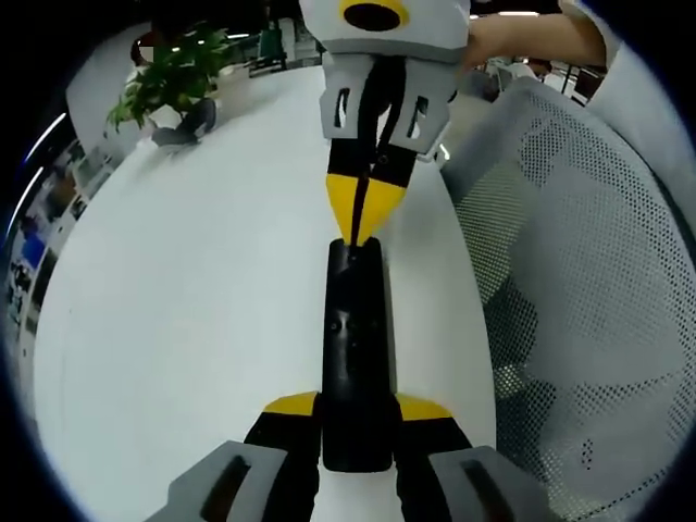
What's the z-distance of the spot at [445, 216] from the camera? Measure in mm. Depth: 198 mm.
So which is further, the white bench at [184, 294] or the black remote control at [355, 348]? It's the white bench.
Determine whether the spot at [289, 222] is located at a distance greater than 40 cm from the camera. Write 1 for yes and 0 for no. 0
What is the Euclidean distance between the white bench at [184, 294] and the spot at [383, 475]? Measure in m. I get 0.209 m.
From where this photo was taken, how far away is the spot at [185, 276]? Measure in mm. 170 mm from the camera.
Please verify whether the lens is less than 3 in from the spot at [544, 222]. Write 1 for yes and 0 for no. 0
